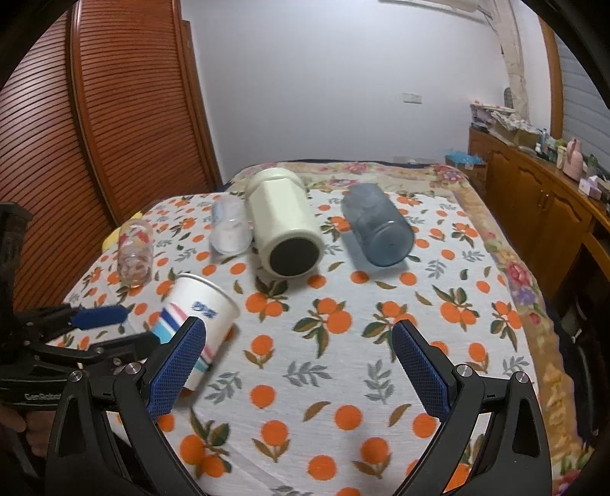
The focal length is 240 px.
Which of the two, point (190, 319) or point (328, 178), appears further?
point (328, 178)

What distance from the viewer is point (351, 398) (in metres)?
0.15

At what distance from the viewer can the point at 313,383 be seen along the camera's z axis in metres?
0.17

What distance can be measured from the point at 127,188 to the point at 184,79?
0.72 m

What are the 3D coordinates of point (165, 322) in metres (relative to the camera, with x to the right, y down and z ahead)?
(-0.102, 0.053, 0.154)

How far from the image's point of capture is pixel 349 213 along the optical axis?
0.28 m

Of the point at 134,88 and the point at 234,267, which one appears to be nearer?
the point at 234,267

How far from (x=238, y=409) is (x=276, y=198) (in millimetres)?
213

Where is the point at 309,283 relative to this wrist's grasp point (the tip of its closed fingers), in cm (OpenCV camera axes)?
(1.0, -0.3, 12.5)

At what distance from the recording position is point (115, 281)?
0.950 ft

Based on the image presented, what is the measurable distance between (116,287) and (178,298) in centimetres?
21.7

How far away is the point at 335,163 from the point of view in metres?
1.36

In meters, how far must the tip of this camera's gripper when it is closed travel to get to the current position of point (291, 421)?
0.09

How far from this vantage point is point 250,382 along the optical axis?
17.0 cm

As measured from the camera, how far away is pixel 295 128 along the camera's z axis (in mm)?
1931

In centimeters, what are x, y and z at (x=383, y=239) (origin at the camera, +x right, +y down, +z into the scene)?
(8.8, -1.4, 23.2)

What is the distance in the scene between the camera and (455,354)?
160 millimetres

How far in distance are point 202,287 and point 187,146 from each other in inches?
48.32

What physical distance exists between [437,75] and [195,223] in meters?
2.21

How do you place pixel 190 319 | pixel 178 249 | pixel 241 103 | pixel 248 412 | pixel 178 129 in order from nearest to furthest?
pixel 190 319 → pixel 248 412 → pixel 178 249 → pixel 178 129 → pixel 241 103

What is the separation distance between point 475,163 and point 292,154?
1.63 m

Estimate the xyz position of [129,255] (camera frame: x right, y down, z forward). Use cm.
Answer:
(-23.1, 0.3, 25.9)

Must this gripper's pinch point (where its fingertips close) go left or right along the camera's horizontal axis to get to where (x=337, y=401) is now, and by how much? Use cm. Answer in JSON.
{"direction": "right", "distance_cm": 2.8}

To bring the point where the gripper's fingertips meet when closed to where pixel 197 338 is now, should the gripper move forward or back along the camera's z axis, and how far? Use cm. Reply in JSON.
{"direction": "back", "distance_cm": 3.0}

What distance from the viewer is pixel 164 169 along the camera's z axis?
94.4 cm

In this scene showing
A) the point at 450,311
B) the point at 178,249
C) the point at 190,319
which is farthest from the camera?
the point at 178,249

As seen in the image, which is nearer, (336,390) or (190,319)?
(190,319)
